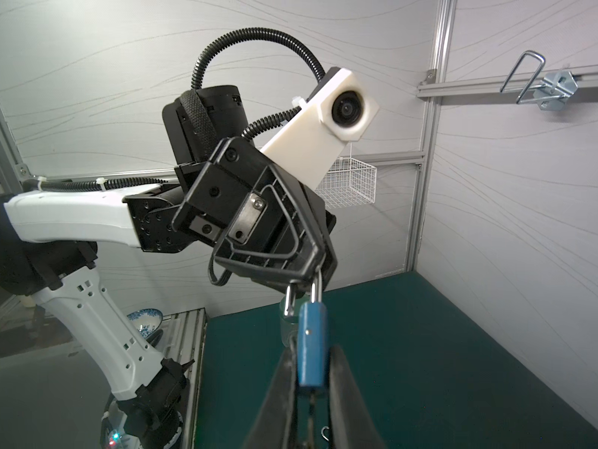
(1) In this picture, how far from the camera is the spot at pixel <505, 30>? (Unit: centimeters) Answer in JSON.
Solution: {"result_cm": 51}
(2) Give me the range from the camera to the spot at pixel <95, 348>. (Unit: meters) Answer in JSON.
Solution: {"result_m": 0.39}
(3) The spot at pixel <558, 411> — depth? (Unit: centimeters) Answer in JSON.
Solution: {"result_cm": 48}
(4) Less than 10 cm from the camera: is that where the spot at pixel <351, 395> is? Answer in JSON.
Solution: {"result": true}
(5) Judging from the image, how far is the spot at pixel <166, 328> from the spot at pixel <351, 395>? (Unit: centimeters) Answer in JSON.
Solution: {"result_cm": 78}
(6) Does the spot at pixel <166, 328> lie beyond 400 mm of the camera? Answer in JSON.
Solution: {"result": true}
